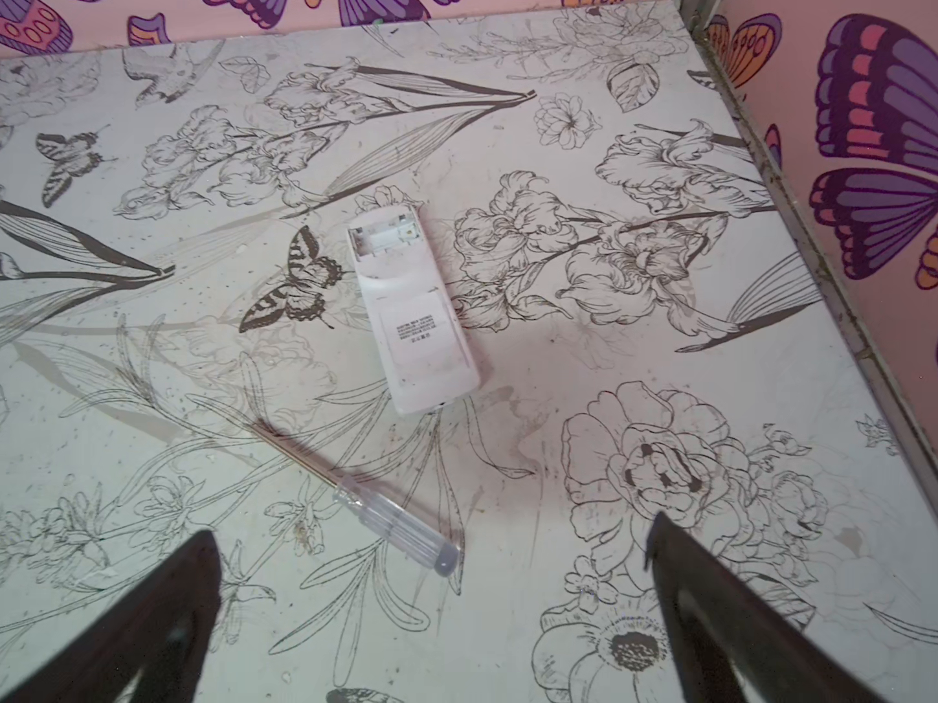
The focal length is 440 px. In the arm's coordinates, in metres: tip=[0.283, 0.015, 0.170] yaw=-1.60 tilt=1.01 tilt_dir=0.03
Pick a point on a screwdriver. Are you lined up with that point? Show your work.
Screwdriver: at (377, 513)
Spot straight below the gripper: (455, 572)
Gap right in the picture ≈ -0.041 m
Gap up in the picture ≈ 0.025 m
Picture right, in the arm's axes = (cos(yaw), sin(yaw)) = (cos(-1.60), sin(-1.60)) = (-0.029, -1.000)
Picture up, in the arm's axes = (-sin(yaw), cos(yaw)) = (1.000, -0.029)
Move = gap right * picture right + gap up * picture up = -0.041 * (-0.029, -1.000) + 0.025 * (1.000, -0.029) = (0.026, 0.040) m
Target = tip + move = (0.283, 0.015) + (0.026, 0.040) = (0.309, 0.055) m
Distance to move = sqrt(0.026^2 + 0.040^2) = 0.048 m
Lined up (within 0.02 m)? 0.048 >= 0.02, so no
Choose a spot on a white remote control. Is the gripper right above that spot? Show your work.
White remote control: at (421, 340)
Spot straight below the gripper: (455, 572)
Gap right in the picture ≈ -0.017 m
Gap up in the picture ≈ 0.120 m
Picture right, in the arm's axes = (cos(yaw), sin(yaw)) = (cos(-1.60), sin(-1.60)) = (-0.029, -1.000)
Picture up, in the arm's axes = (-sin(yaw), cos(yaw)) = (1.000, -0.029)
Move = gap right * picture right + gap up * picture up = -0.017 * (-0.029, -1.000) + 0.120 * (1.000, -0.029) = (0.120, 0.014) m
Target = tip + move = (0.283, 0.015) + (0.120, 0.014) = (0.403, 0.029) m
Distance to move = sqrt(0.120^2 + 0.014^2) = 0.121 m
Lined up (within 0.02 m)? 0.121 >= 0.02, so no
